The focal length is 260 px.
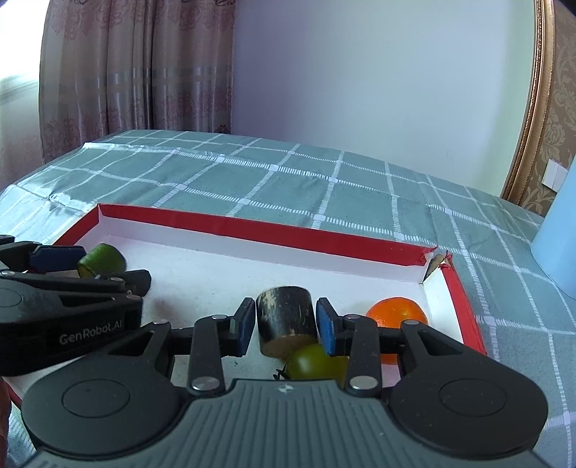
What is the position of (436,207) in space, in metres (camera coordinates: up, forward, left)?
(0.048, 0.348, -0.222)

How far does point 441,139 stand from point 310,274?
878 mm

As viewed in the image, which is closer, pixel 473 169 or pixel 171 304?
pixel 171 304

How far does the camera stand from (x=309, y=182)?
364 mm

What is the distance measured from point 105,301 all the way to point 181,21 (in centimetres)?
112.0

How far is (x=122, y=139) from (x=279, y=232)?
1.737 ft

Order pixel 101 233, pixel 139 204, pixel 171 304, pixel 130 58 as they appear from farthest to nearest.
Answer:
pixel 130 58, pixel 139 204, pixel 101 233, pixel 171 304

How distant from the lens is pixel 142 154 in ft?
1.384

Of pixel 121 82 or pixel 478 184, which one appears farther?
pixel 478 184

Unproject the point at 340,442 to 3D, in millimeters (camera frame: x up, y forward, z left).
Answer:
(-38, 39, -10)

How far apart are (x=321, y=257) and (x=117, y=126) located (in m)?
0.870

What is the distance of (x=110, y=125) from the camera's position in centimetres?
71.0

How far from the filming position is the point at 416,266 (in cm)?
20.7

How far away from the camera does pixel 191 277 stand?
0.645 feet

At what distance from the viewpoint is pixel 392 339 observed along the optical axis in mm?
85

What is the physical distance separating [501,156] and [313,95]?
756mm

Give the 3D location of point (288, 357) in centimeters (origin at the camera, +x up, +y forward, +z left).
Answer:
(-5.8, 12.5, -0.2)

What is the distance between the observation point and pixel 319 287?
0.660 feet

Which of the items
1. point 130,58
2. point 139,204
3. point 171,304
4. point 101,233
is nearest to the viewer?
point 171,304

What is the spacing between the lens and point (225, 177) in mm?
360

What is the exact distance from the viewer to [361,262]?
0.212 metres

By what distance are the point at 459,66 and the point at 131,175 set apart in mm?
993

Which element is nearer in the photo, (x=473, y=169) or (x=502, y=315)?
(x=502, y=315)
